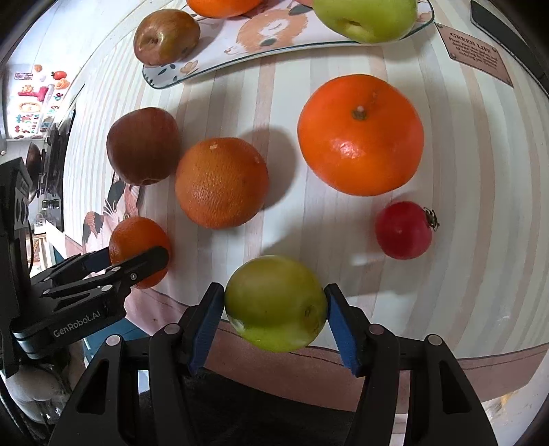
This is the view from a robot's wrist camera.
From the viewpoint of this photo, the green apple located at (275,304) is 0.09 metres away.
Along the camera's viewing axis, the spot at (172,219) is 0.18 metres out.
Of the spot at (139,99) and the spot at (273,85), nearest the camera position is the spot at (273,85).
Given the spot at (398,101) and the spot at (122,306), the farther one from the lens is the spot at (122,306).
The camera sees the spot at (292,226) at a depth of 0.13 metres.
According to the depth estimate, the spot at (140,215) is 0.20 metres from the camera.
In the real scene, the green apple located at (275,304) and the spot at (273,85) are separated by 0.14 metres, point to point.
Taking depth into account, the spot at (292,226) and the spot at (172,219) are 0.11 metres apart.
